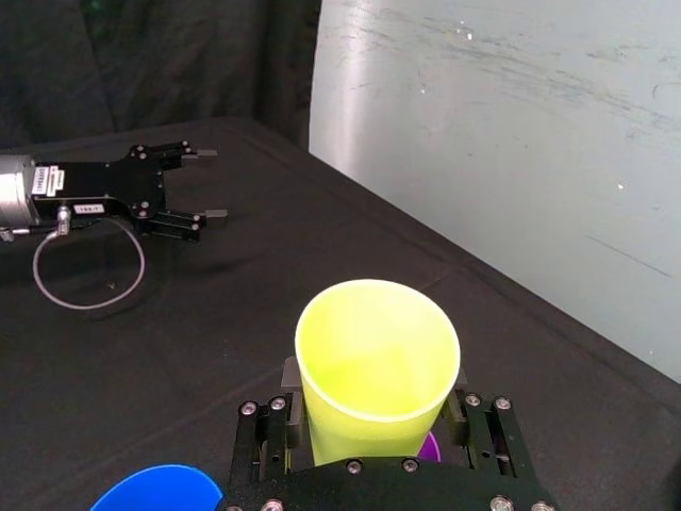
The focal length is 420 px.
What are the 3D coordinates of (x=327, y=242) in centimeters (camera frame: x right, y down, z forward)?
(-2.1, -2.4, 50.2)

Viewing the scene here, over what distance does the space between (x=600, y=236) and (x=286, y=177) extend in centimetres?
48.1

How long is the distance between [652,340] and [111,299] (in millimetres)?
715

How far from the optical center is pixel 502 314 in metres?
0.42

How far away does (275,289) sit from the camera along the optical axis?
0.43m

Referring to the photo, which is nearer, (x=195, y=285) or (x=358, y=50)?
(x=195, y=285)

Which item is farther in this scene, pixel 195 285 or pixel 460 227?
pixel 460 227

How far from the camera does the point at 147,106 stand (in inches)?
28.60

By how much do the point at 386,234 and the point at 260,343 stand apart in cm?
22.6

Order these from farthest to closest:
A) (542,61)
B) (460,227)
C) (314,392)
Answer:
(460,227) → (542,61) → (314,392)

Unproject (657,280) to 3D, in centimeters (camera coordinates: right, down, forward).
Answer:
(43.8, 2.6, 58.2)

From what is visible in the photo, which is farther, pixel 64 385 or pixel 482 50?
pixel 482 50

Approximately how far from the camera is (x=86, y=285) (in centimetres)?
40.9

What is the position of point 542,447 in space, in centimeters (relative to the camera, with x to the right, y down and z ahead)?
(14.6, 13.7, 30.7)

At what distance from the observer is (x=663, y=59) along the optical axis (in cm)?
50.4

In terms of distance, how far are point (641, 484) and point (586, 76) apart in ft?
1.70

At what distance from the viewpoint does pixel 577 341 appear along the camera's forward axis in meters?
0.40

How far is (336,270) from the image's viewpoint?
18.08 inches

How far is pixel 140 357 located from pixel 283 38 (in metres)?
0.69

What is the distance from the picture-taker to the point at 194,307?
0.40 m

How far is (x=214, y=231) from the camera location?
1.646 ft

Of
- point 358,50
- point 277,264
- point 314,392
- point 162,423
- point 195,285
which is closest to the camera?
point 314,392

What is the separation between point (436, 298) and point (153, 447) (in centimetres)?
28.4
